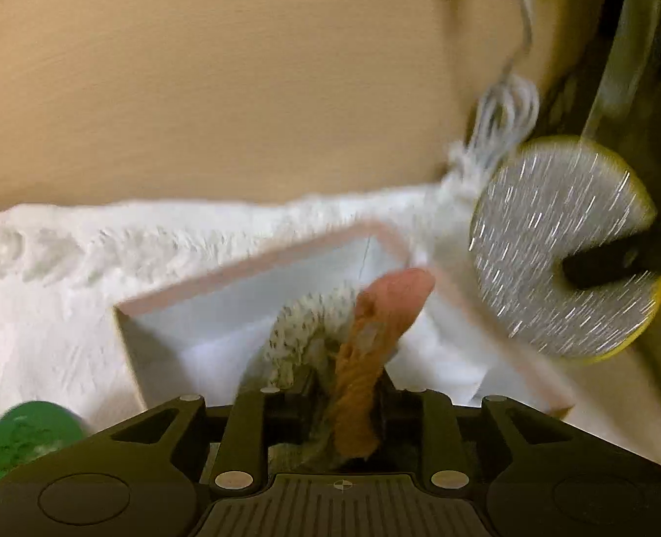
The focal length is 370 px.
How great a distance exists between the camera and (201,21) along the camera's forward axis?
180 millimetres

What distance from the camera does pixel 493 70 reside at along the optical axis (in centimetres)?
27.8

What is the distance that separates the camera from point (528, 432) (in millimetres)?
72

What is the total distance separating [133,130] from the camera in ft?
0.679

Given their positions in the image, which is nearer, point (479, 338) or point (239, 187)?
point (479, 338)

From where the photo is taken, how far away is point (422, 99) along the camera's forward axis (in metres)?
0.276

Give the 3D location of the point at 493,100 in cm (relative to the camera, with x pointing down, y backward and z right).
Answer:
(-14.6, -26.9, 13.8)

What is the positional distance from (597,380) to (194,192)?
35.3cm

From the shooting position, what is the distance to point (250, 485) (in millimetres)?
57

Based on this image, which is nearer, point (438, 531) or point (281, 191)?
point (438, 531)

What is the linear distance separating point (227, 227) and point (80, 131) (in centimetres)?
13.0

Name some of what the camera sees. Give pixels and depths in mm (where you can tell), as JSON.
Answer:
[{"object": "patterned white cloth", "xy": [306, 333]}, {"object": "shallow white box", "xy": [252, 276], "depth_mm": 229}]

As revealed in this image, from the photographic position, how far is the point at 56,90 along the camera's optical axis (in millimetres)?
163

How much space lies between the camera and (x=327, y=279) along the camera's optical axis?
0.914 ft

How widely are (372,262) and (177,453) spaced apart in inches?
9.17

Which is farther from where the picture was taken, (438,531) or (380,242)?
(380,242)

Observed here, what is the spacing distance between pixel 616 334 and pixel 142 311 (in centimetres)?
24.1

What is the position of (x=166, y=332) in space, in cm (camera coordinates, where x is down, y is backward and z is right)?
(3.9, -21.3, -10.4)
